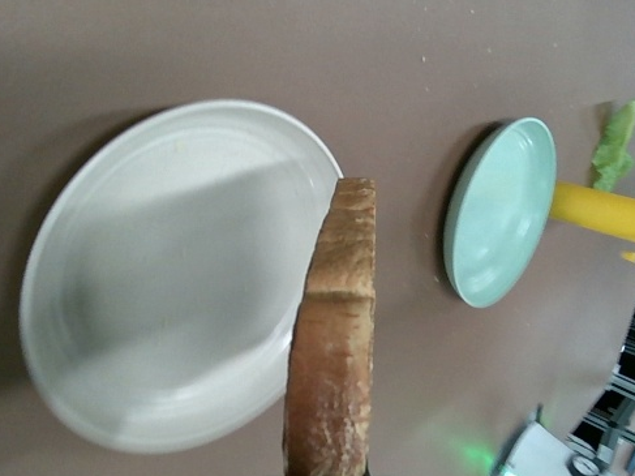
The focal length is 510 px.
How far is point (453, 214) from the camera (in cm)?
47.2
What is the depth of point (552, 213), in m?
0.653
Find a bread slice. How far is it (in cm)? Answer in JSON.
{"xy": [335, 354], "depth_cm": 12.0}
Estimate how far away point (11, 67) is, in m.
0.204
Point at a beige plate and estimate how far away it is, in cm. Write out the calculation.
Location: (166, 275)
Edge pixels: (121, 450), (215, 102)
Apparent size = sqrt((215 - 121)^2 + (450 - 102)^2) = 360 px
Physical size: about 19.0 cm
Depth = focal length * physical size / apparent size = 510 * 19.0 / 360 = 26.9 cm
